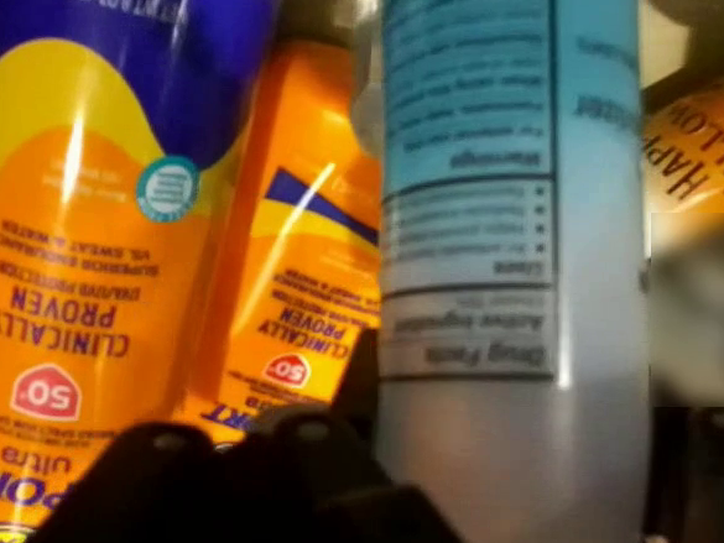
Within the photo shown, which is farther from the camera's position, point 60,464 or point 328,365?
point 60,464

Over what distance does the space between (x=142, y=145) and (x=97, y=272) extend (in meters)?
0.03

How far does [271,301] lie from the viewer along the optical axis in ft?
0.73

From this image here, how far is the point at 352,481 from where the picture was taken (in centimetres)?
11.0

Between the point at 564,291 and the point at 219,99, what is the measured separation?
0.258 feet

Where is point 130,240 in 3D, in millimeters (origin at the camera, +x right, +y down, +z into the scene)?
(-45, -6, 176)

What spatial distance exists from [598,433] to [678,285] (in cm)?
11.9

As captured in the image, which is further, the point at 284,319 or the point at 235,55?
the point at 284,319

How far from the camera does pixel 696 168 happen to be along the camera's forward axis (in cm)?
21.5

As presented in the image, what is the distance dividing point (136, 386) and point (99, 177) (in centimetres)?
4.7

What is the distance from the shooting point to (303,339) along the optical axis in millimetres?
230

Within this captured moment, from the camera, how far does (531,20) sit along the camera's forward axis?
139 millimetres

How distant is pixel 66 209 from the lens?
17.0 centimetres

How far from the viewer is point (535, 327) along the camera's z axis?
0.435ft

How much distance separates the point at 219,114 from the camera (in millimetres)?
176

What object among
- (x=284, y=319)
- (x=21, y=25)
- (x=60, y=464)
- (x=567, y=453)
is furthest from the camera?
(x=284, y=319)

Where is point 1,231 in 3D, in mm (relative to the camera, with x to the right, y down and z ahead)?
(-70, -8, 173)

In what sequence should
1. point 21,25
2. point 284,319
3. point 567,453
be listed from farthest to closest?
point 284,319 > point 21,25 > point 567,453

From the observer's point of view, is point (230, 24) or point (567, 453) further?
point (230, 24)

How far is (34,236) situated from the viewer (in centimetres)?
17.2

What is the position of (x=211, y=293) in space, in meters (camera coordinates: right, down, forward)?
(-0.034, 0.005, 0.204)

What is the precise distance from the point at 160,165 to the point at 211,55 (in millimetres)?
23

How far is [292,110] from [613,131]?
0.08 meters
